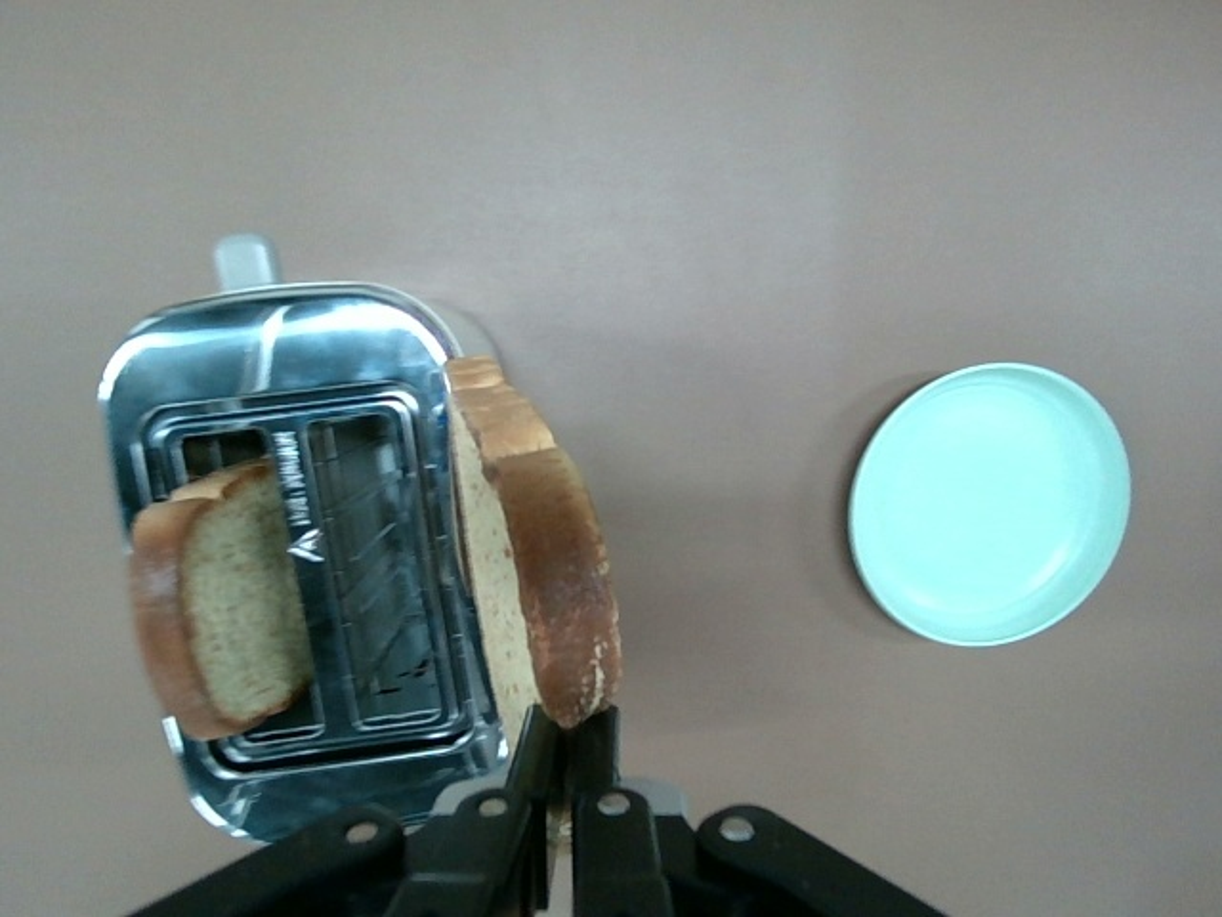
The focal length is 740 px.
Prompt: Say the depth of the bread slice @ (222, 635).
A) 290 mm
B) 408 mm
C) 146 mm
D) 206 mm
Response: A

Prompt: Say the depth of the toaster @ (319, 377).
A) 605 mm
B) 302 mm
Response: B

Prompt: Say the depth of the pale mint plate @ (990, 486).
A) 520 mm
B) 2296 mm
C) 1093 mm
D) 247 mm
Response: A

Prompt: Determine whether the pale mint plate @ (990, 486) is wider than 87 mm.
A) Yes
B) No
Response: A

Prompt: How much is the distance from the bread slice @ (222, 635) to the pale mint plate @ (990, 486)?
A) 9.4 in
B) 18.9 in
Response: B

